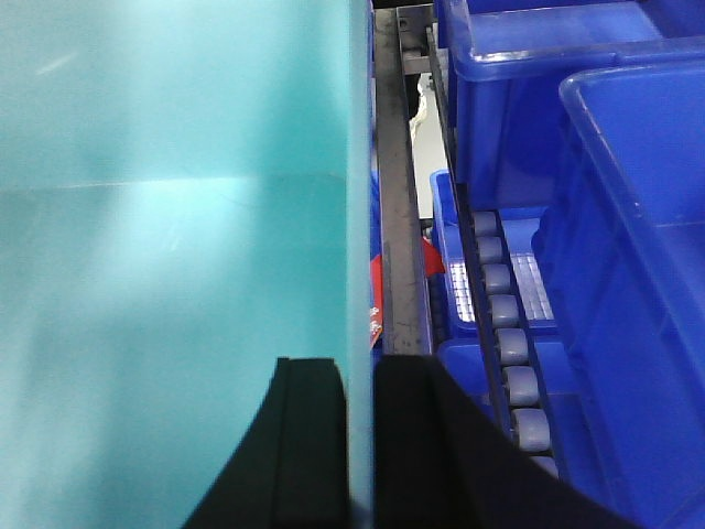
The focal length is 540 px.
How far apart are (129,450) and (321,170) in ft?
0.443

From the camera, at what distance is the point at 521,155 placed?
0.493 meters

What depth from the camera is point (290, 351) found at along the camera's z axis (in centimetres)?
21.0

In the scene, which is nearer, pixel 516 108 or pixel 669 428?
pixel 669 428

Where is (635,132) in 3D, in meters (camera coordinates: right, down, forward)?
(0.215, -0.088, 0.420)

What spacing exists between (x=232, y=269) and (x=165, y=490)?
0.276 feet

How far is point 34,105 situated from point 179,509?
16.7 cm

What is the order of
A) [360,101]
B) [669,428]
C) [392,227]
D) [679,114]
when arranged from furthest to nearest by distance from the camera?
1. [392,227]
2. [679,114]
3. [669,428]
4. [360,101]

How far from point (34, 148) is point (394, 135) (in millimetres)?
431

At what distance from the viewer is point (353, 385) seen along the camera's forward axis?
0.341ft

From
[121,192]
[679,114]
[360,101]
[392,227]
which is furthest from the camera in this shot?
[392,227]

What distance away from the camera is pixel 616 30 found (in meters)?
0.759

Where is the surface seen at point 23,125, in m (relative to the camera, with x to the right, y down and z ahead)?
(-0.133, -0.050, 0.223)

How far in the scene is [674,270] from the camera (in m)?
0.271

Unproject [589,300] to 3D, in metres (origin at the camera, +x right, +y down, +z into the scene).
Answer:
(0.168, 0.037, 0.389)

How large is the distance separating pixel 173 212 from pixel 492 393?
1.043 ft

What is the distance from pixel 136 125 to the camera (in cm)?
21.5

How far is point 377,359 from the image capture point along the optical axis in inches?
4.43

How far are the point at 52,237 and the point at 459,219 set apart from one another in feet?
1.313

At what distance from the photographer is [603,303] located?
1.193 feet

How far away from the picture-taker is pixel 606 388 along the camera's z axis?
375mm

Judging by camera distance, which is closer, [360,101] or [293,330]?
[360,101]

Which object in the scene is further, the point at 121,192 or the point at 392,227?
the point at 392,227
